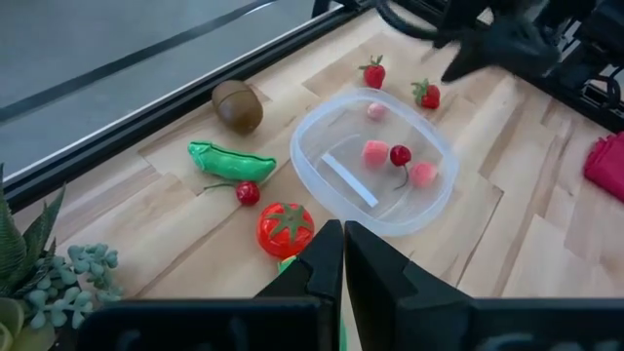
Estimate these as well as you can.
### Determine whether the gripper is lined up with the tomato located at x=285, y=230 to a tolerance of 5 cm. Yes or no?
No

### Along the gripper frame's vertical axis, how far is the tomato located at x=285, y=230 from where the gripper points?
Down by 8.0 cm

